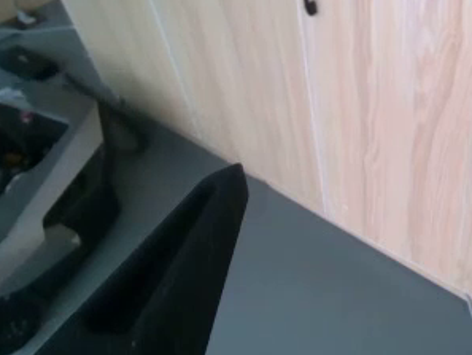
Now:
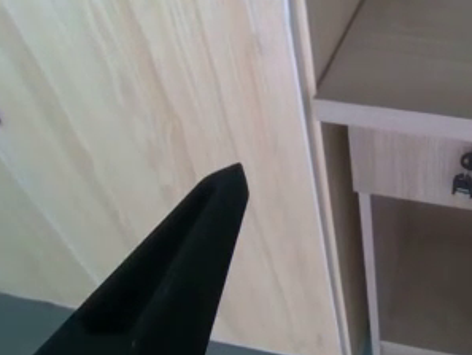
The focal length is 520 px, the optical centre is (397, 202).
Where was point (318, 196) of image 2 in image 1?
out of view
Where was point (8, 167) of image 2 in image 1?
[302, 53]
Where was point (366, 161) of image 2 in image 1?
out of view
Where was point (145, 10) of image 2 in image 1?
out of view
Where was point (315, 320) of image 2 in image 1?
out of view
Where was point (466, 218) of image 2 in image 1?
out of view
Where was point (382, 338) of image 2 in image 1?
out of view
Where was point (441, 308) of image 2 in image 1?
out of view
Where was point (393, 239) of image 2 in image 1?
out of view
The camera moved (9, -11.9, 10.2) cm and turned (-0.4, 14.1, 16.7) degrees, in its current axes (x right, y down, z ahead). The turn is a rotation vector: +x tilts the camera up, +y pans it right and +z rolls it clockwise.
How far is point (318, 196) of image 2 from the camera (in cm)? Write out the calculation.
In image 1: out of view, so can't triangulate
Depth by eye ~ 60.6 cm
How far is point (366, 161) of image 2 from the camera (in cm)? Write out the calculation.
In image 1: out of view, so can't triangulate
Depth by eye ~ 56.4 cm
